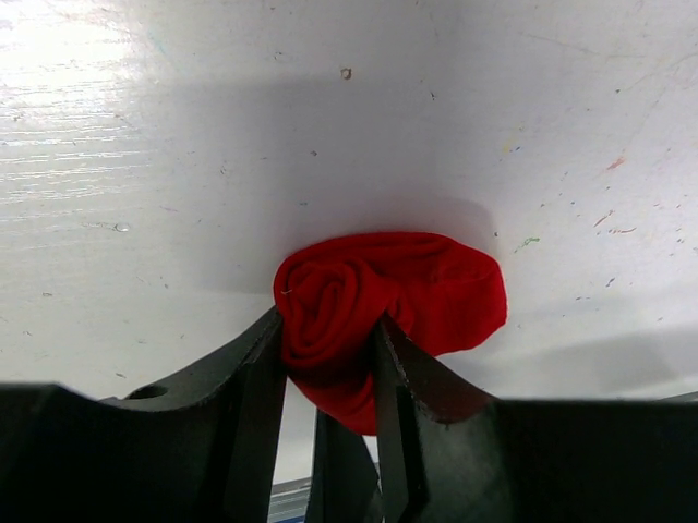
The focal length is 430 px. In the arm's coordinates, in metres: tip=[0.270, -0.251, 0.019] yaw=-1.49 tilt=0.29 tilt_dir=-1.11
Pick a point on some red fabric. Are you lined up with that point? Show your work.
Red fabric: pixel (440, 286)
Spot straight below the gripper: (330, 314)
Error right in the image ≈ 0.041 m
Error up in the image ≈ 0.003 m
Image right, in the arm's axes = (cos(yaw), sin(yaw)) = (cos(-1.49), sin(-1.49)) = (0.081, -0.997)
Image up, in the arm's axes = (-sin(yaw), cos(yaw)) = (0.997, 0.081)
Move = error right × image right + error up × image up = 0.041 × (0.081, -0.997) + 0.003 × (0.997, 0.081) = (0.006, -0.041) m
New position = tip + move = (0.270, -0.251) + (0.006, -0.041) = (0.276, -0.292) m
Length of the move = √(0.006² + (-0.041)²) = 0.041 m
Lined up (within 0.02 m)? 0.041 ≥ 0.02, so no
